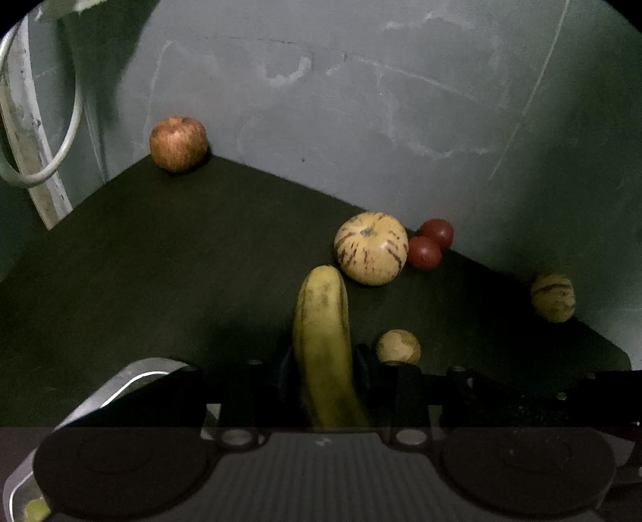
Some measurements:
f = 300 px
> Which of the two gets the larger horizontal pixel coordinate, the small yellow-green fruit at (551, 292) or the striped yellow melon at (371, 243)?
the small yellow-green fruit
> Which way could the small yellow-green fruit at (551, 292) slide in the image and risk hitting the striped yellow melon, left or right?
left
